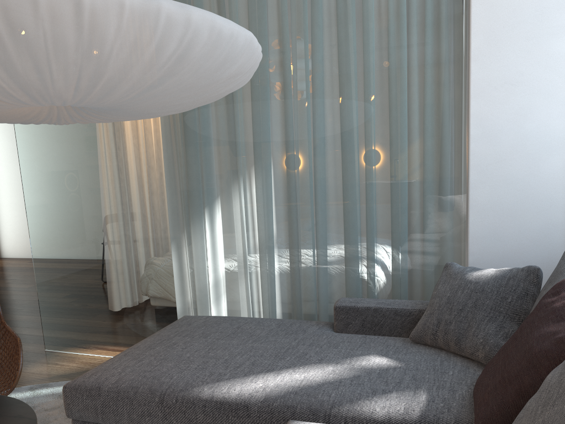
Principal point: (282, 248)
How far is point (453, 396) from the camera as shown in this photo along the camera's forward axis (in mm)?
1630

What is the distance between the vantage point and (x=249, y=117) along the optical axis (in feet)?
8.92

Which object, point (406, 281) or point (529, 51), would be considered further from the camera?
point (406, 281)

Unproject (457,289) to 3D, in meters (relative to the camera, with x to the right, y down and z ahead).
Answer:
(0.73, 0.17, 2.04)

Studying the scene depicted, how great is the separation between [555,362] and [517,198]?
130cm

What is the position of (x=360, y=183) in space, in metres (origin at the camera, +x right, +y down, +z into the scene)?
(0.41, -0.35, 2.58)

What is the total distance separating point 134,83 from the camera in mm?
1396

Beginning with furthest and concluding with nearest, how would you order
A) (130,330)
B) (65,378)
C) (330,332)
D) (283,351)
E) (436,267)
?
(130,330), (65,378), (436,267), (330,332), (283,351)

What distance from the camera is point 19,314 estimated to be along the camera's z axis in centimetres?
455

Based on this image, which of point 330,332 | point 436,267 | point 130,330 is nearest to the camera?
point 330,332

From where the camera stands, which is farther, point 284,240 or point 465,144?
point 284,240

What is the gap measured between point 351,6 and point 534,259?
1.53 metres

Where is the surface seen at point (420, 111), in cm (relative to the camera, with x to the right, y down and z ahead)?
(68, -68, 242)

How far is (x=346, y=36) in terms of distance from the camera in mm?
2471

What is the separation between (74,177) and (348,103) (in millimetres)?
1848

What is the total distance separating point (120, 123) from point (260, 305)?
55.4 inches

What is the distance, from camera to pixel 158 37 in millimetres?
1234

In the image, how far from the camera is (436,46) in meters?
2.34

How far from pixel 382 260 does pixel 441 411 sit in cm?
115

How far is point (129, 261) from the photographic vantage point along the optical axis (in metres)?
3.16

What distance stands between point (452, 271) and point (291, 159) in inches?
41.4

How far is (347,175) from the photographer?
2.59m

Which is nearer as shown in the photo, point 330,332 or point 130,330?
point 330,332
